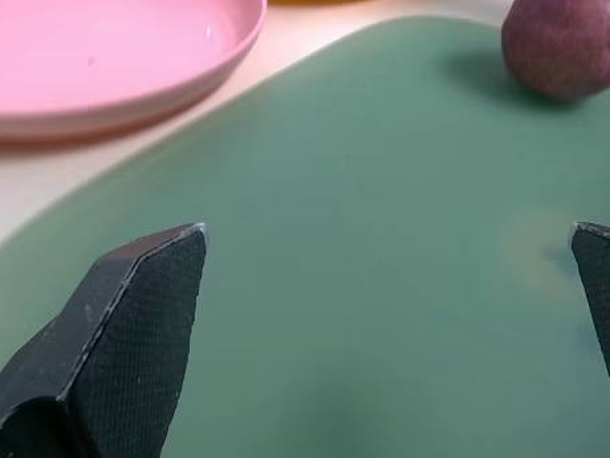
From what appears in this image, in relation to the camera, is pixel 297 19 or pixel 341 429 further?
pixel 297 19

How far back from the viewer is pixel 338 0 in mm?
330

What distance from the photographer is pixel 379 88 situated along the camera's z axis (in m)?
0.255

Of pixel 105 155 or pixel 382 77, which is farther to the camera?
pixel 382 77

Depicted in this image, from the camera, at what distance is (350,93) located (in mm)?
251

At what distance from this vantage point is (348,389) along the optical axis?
143 millimetres

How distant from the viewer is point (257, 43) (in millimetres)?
287

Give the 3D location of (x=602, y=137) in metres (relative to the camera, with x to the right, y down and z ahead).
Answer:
(0.136, -0.042, 0.228)

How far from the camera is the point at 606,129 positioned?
23.2 centimetres

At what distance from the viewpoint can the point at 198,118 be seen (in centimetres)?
23.6

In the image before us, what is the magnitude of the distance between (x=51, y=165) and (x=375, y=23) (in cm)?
19.8

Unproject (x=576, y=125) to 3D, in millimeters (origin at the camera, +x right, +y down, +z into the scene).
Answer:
(127, -48, 234)

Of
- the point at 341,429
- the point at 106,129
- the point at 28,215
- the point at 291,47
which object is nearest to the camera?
the point at 341,429

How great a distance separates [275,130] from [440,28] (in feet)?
0.472

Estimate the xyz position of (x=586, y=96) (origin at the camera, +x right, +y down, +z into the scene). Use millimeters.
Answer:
(133, -62, 233)

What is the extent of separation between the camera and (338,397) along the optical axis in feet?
0.463

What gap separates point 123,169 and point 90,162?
0.016 metres

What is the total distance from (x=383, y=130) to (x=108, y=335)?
0.184 m

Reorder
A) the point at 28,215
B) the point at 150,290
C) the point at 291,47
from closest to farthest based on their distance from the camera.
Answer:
1. the point at 150,290
2. the point at 28,215
3. the point at 291,47

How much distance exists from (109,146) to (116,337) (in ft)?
0.565

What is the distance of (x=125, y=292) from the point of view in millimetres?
71

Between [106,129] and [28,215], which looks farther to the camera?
[106,129]
